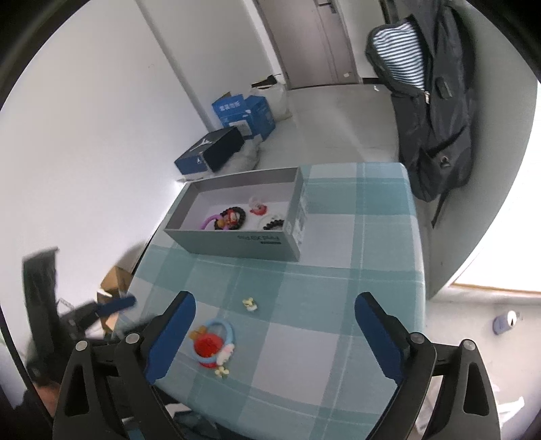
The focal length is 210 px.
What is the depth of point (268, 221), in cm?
29.2
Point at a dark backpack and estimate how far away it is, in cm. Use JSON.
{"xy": [434, 146], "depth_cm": 28.6}
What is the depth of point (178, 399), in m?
0.177
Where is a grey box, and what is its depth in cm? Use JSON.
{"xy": [279, 188], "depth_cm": 28.5}
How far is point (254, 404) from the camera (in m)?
0.160
